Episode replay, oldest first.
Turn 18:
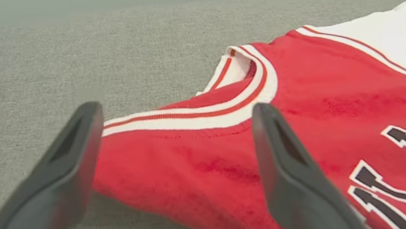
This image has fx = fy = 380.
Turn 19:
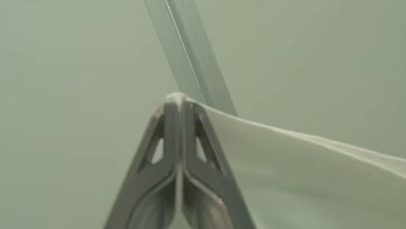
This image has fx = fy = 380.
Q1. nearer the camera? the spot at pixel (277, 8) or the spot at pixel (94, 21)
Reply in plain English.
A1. The spot at pixel (94, 21) is closer to the camera.

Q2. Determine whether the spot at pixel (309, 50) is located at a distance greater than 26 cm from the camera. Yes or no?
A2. yes

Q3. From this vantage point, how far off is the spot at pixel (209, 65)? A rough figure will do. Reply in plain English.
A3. Approximately 56 cm.

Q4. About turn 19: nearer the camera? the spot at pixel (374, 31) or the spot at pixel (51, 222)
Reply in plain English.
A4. The closer one is the spot at pixel (51, 222).

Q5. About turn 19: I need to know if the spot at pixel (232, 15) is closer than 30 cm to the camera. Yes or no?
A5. no

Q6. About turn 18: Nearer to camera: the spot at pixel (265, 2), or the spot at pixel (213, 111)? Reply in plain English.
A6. Going with the spot at pixel (213, 111).

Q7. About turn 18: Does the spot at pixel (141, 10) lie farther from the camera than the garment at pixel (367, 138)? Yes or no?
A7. yes

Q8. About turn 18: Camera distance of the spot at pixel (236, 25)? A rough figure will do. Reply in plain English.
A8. The camera is 36 cm from the spot at pixel (236, 25).

